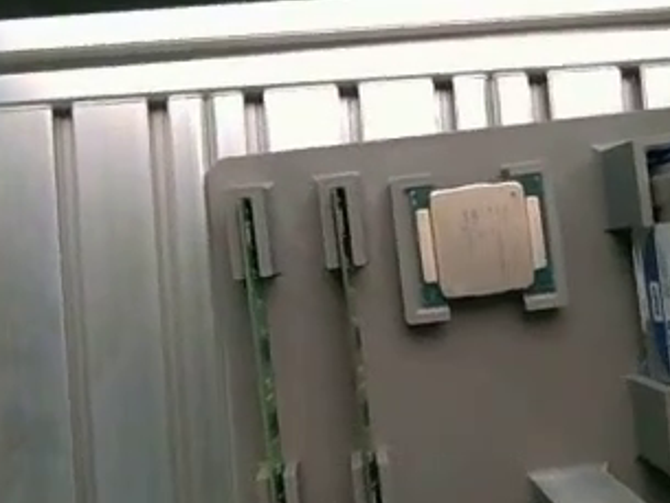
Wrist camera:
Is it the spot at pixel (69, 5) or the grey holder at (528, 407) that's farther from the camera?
the spot at pixel (69, 5)
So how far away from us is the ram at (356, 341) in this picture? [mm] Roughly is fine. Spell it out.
three hundred forty-seven millimetres
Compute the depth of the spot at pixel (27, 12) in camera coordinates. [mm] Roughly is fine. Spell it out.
one thousand one hundred ninety-eight millimetres
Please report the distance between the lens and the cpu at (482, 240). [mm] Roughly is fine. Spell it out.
three hundred thirty-nine millimetres
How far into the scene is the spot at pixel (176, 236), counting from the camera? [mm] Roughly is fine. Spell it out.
three hundred sixty millimetres
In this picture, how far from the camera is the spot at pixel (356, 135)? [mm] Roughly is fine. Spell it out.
three hundred sixty-four millimetres
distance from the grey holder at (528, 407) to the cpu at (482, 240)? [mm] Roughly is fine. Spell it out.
seventy-two millimetres
